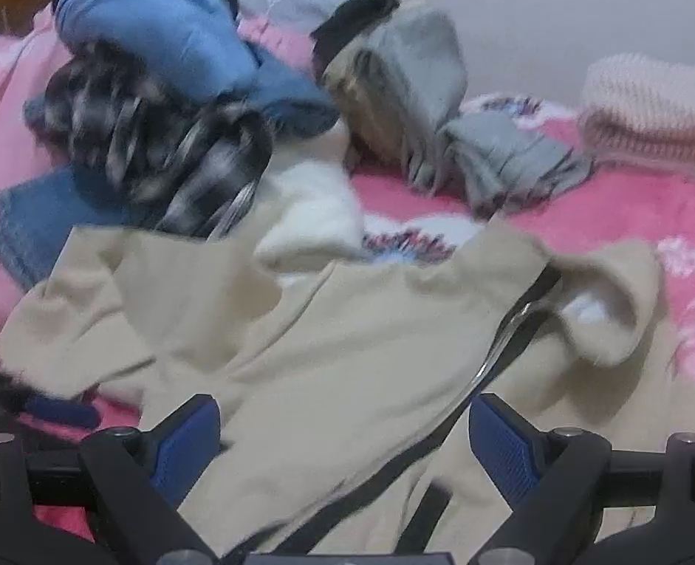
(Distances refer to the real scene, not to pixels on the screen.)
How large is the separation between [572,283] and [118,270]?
42.6cm

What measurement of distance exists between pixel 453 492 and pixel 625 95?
645 millimetres

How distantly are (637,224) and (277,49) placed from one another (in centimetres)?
58.5

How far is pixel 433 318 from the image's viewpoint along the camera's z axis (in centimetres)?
45.9

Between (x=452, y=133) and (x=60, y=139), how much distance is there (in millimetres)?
472

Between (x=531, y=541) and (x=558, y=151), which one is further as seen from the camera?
(x=558, y=151)

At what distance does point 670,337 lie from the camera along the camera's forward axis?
343 millimetres

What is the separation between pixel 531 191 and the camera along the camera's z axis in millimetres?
621

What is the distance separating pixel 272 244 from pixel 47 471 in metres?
0.485

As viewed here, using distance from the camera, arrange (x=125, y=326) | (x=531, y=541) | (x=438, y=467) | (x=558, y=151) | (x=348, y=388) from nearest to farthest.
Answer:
1. (x=531, y=541)
2. (x=438, y=467)
3. (x=348, y=388)
4. (x=125, y=326)
5. (x=558, y=151)

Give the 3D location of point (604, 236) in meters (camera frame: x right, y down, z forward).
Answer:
(0.277, -0.049, 0.545)

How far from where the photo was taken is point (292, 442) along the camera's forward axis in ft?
1.206

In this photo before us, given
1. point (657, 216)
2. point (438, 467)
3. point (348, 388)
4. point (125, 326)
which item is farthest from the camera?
point (657, 216)

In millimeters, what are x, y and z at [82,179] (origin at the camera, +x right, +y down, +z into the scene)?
(-304, -118, 570)

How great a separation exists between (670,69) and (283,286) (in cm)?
73.7

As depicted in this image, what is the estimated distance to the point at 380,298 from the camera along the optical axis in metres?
0.493

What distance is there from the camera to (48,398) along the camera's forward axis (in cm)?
30.7

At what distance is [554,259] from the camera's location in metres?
0.434

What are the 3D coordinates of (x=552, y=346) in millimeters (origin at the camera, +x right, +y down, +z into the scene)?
(140, 44, 354)

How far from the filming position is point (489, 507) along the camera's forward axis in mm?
293

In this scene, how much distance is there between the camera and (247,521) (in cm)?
30.9

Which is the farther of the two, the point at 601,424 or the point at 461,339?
the point at 461,339

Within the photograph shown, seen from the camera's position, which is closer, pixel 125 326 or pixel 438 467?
pixel 438 467
